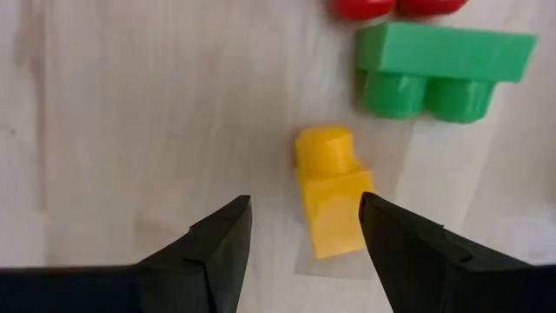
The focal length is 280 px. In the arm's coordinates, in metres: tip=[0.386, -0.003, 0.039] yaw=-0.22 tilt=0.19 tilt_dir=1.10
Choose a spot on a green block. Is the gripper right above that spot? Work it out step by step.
Green block: pixel (441, 70)
Where the gripper would land: (299, 187)
Error right in the image: about 0.061 m
Error up in the image: about 0.053 m
Image right, in the arm's axes = (cos(yaw), sin(yaw)) = (cos(-0.22), sin(-0.22)) = (0.976, -0.218)
Image up, in the arm's axes = (-sin(yaw), cos(yaw)) = (0.218, 0.976)
Move = error right * image right + error up * image up = 0.061 * (0.976, -0.218) + 0.053 * (0.218, 0.976) = (0.071, 0.038) m
New position = tip + move = (0.386, -0.003) + (0.071, 0.038) = (0.457, 0.035) m
Length of the move = sqrt(0.071^2 + 0.038^2) = 0.081 m
Lined up (within 0.02 m)? 0.081 >= 0.02, so no
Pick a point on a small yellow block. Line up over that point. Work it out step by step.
Small yellow block: pixel (331, 189)
Where the gripper would land: (299, 187)
Error right in the image: about 0.014 m
Error up in the image: about 0.000 m
Image right, in the arm's axes = (cos(yaw), sin(yaw)) = (cos(-0.22), sin(-0.22)) = (0.976, -0.218)
Image up, in the arm's axes = (-sin(yaw), cos(yaw)) = (0.218, 0.976)
Move = error right * image right + error up * image up = 0.014 * (0.976, -0.218) + 0.000 * (0.218, 0.976) = (0.014, -0.003) m
New position = tip + move = (0.386, -0.003) + (0.014, -0.003) = (0.400, -0.006) m
Length of the move = sqrt(0.014^2 + (-0.003)^2) = 0.014 m
Lined up before moving (within 0.02 m)? 0.014 < 0.02, so yes
